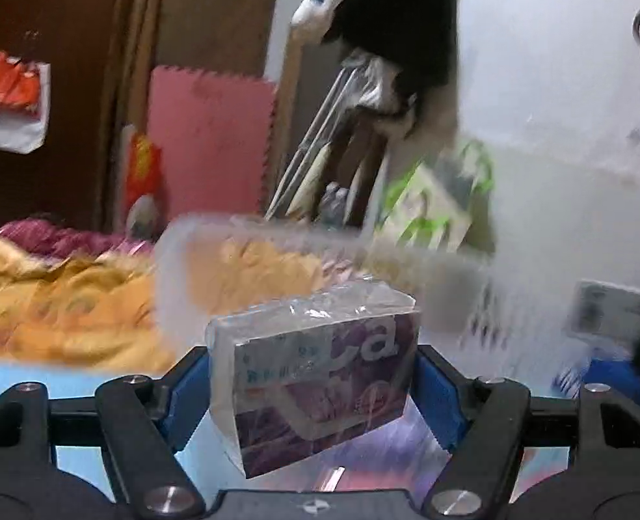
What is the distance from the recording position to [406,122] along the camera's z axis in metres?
1.448

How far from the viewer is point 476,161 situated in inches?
46.24

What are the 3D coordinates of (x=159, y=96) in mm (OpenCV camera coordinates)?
(-886, -897, 2469)

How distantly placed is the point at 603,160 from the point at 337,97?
123.6cm

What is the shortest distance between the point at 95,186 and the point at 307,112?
46.06 inches

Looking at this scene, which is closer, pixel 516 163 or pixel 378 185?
pixel 516 163

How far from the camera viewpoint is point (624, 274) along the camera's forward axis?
774mm

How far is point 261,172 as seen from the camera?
2819 millimetres

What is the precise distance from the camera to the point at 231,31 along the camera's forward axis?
2561 mm

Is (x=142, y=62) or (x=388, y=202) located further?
(x=142, y=62)

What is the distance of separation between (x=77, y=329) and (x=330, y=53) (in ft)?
6.706

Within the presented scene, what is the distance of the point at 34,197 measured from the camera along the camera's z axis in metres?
2.056

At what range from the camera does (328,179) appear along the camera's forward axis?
1.869 meters

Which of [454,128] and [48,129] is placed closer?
[454,128]

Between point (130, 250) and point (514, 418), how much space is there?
48.18 inches

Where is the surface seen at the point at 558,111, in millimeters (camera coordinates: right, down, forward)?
(524, -321, 938)

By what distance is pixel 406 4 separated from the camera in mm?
1215
